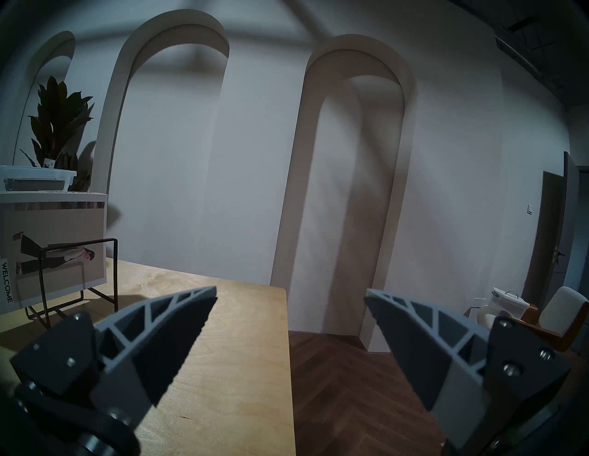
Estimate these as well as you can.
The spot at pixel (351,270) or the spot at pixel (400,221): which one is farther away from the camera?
the spot at pixel (351,270)
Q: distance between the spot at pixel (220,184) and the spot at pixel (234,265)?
52 cm
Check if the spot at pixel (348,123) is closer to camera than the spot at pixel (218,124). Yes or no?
no
